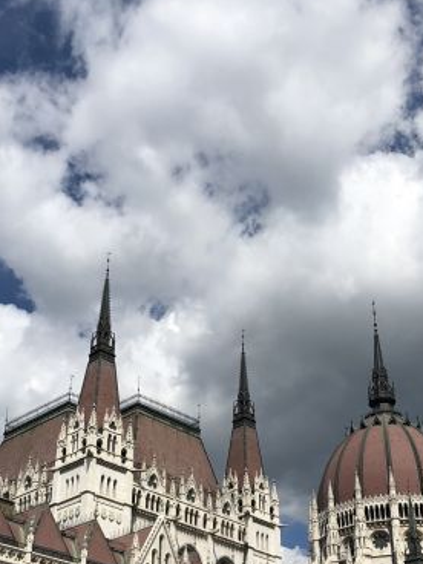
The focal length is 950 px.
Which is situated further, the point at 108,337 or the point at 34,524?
the point at 108,337

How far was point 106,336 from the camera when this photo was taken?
75.3 meters

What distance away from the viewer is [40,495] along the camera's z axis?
7198 cm

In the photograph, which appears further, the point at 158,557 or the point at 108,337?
the point at 108,337

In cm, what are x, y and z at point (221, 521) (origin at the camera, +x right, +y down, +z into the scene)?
(83, 1988, 7693)

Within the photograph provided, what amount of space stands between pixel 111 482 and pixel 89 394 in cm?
743

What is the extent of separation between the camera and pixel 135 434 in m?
75.7

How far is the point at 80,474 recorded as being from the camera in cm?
6739

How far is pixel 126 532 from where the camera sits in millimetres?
66492

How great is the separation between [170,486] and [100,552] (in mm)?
21732

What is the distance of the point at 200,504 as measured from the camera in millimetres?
75490

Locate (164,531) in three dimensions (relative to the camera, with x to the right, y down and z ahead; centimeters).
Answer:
(-282, 1501, 5587)

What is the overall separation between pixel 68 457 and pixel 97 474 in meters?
3.33

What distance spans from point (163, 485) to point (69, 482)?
855 centimetres

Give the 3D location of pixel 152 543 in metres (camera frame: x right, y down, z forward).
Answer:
(-3.49, 15.44, 54.71)

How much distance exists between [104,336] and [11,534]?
90.9 feet

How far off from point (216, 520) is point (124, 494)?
38.8 ft

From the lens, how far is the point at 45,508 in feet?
172

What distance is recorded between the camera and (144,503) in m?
70.7

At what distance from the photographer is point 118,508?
6724 cm
